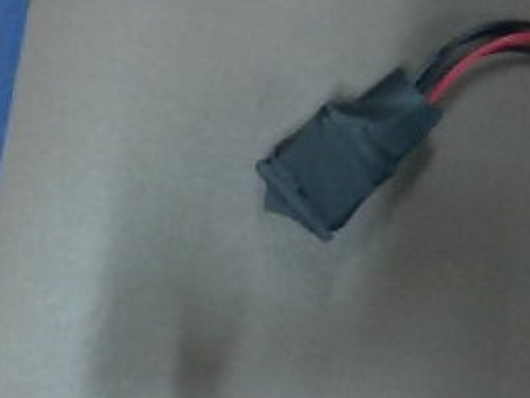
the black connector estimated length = 3.7 centimeters
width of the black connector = 1.9 centimeters
